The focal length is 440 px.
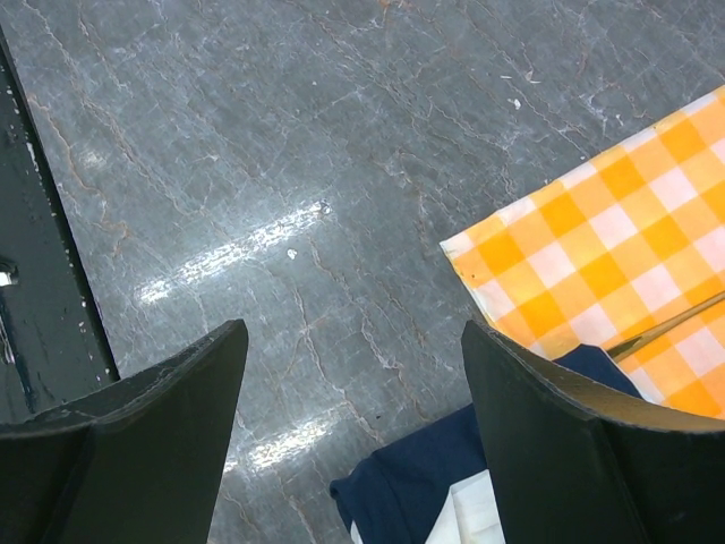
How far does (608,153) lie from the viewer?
12.45 inches

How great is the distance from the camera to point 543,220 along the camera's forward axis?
1.012ft

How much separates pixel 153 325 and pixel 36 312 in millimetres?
91

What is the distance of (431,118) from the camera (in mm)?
334

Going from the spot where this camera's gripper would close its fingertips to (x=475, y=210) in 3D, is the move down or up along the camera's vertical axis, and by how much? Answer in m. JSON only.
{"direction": "up", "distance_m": 0.066}

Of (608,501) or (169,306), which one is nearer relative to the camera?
(608,501)

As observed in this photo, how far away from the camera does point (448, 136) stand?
1.086 feet

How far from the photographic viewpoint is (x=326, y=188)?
1.083ft

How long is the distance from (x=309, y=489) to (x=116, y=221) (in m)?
0.243

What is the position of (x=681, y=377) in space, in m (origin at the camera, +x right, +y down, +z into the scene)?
(0.214, 0.070, 0.292)

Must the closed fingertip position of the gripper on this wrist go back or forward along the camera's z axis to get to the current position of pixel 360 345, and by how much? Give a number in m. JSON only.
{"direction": "forward", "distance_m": 0.163}

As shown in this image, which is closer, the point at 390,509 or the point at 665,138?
the point at 390,509

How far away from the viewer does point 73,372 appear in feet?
1.046

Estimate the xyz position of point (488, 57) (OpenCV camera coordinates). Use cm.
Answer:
(9.9, -16.6, 33.9)

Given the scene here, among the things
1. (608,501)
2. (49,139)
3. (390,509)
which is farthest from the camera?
(49,139)

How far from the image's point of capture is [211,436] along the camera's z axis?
11.5cm

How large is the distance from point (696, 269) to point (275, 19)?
1.196 feet

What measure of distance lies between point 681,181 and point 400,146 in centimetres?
20.1

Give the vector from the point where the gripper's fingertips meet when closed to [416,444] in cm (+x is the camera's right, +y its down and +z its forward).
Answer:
(3.9, 9.3, 14.3)

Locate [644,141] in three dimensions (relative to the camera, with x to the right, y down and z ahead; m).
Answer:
(0.204, -0.095, 0.316)

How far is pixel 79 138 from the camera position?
0.348 meters

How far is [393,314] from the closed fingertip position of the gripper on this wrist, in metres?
0.167

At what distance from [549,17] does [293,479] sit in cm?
39.3

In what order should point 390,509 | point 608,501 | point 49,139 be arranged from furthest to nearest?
point 49,139 > point 390,509 > point 608,501

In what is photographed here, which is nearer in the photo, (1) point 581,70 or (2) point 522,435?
(2) point 522,435

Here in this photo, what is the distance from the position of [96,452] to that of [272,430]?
25.6 centimetres

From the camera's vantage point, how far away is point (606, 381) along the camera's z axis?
0.269 meters
